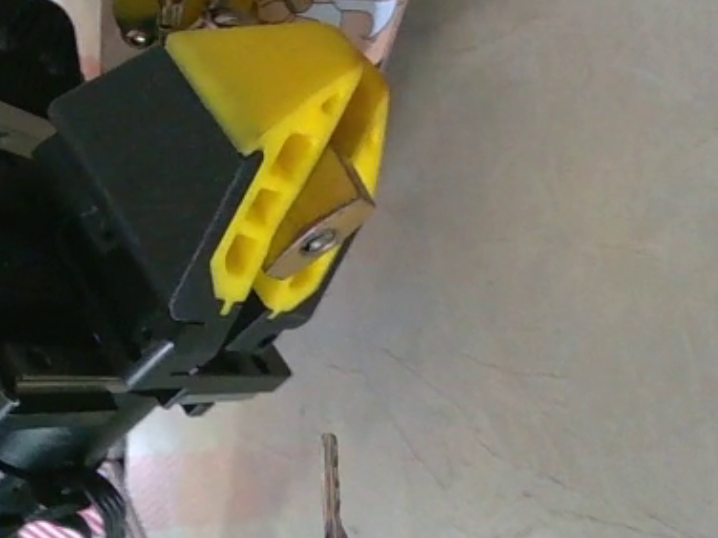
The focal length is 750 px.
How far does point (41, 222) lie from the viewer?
171 millimetres

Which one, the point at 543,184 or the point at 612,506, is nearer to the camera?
the point at 612,506

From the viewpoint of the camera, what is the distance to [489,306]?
0.690 feet

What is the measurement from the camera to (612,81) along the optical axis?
17.6cm

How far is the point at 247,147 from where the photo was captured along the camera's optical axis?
148mm

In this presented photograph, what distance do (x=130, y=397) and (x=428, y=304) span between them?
0.327 ft

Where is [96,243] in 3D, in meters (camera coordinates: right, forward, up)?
(-0.059, 0.168, 0.006)

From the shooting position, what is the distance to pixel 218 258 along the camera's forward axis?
0.155 m

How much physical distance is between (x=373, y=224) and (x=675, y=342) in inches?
5.21

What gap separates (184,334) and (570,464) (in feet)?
0.318

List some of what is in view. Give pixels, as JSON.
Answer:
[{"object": "key", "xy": [335, 504]}]

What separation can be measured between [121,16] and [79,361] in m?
0.091

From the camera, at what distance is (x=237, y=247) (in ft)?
0.546

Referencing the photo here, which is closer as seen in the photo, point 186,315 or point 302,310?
point 186,315

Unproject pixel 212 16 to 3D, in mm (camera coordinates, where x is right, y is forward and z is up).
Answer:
(-38, 198, 65)

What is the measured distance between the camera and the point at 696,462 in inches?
5.89

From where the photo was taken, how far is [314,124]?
163 mm
